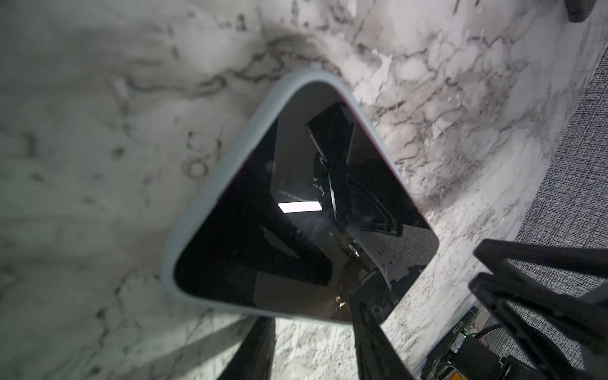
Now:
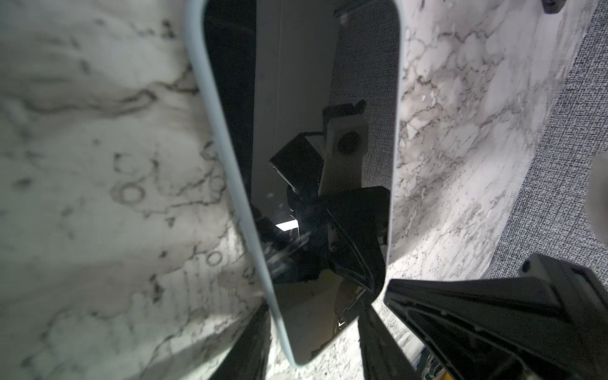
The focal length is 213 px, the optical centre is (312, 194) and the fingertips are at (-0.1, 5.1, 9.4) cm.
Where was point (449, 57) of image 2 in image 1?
[476, 61]
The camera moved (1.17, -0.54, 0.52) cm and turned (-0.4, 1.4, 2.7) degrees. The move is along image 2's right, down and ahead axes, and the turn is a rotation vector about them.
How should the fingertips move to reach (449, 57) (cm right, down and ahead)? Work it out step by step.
In image 1: (476, 61)
Lens distortion: small
With the camera's turn undone = (476, 61) rotated by (0.4, -1.4, -2.7) degrees = (462, 54)
Disparity in x = 462 - 449 = 13 px
Pixels from centre = 462 - 312 = 150 px
Depth = (focal length * move right - pixels from centre * move ahead) / disparity = (213 * 1.17 - 150 * 0.52) / 13 = (249.21 - 78) / 13 = 171.21 / 13 = 13.2 cm
Right of the camera ≈ 8.5 cm
Down from the camera ≈ -8.0 cm
Offset = (right, down, depth) - fingertips = (8.5, -8.0, 13.2) - (-0.1, 5.1, 9.4) = (8.6, -13.1, 3.8) cm
Between the fingers? no
